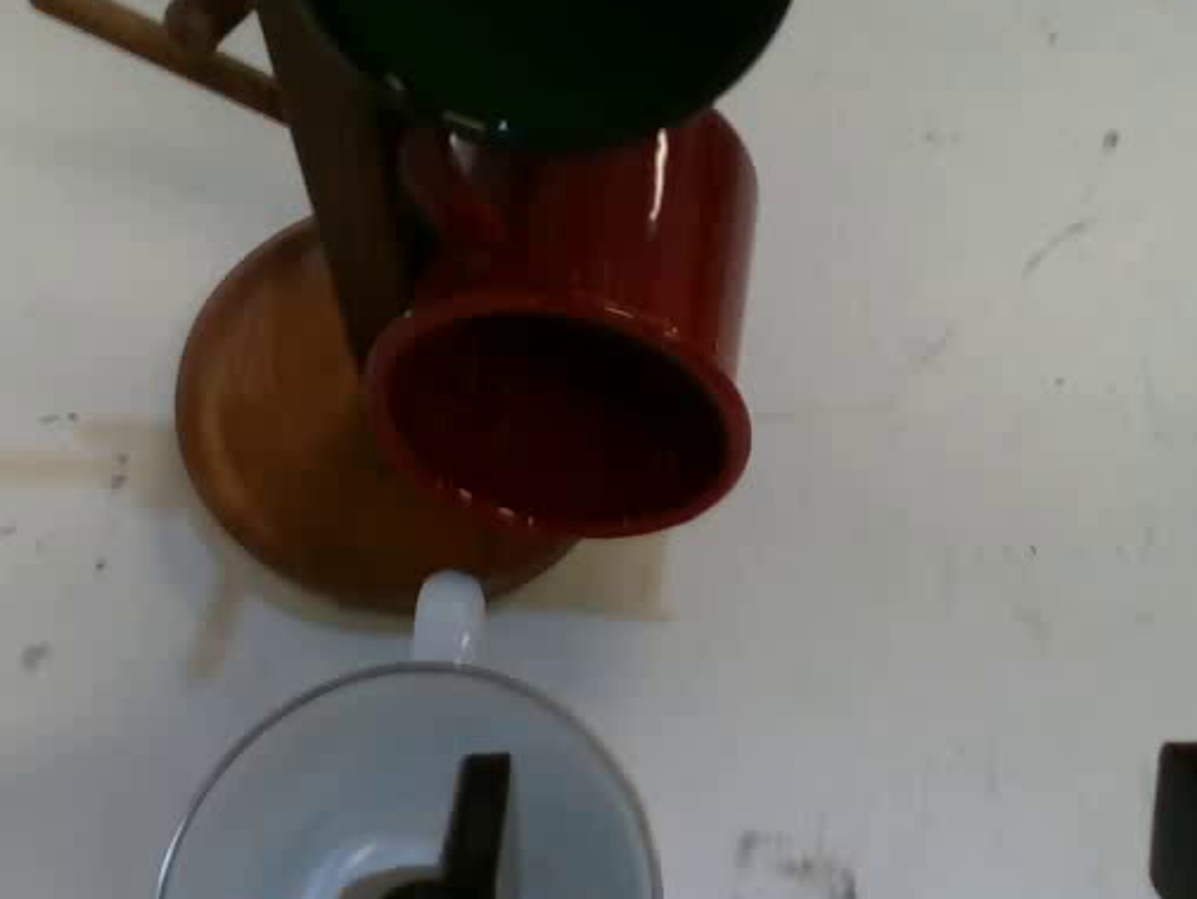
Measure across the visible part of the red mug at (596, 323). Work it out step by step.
Actual size ≈ 8.5 cm
Endpoints: (402, 319), (741, 326)
Size in the image = √((741 - 402)² + (326 - 319)²) = 339 px
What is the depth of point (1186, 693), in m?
0.415
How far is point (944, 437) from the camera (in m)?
0.456
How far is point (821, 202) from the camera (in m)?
0.498
